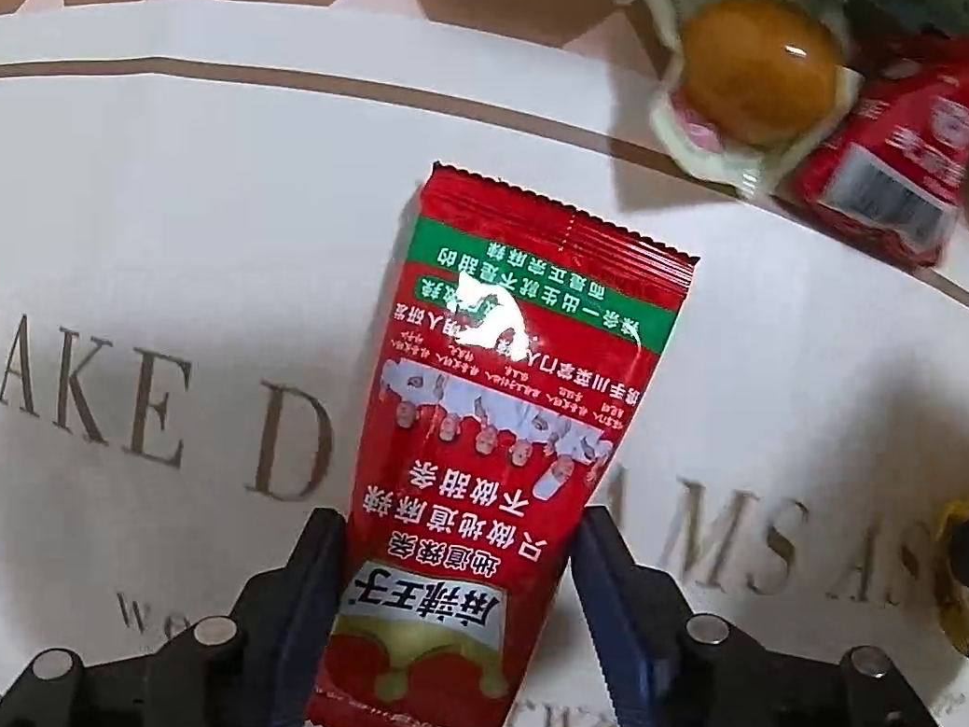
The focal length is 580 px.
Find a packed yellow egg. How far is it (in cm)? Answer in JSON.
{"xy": [754, 73], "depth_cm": 10.2}
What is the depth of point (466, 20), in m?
0.11
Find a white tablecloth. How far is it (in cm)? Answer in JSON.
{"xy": [78, 202], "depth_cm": 11.6}
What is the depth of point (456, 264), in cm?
10.0
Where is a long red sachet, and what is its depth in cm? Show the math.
Location: (506, 426)
Edge pixels: (360, 442), (589, 499)
Size in pixels = √((589 - 360)² + (499 - 442)²) = 236 px
Physical size ≈ 4.3 cm
Depth = focal length · physical size / size in pixels = 580 · 4.3 / 236 = 10.6 cm
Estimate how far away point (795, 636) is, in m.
0.13
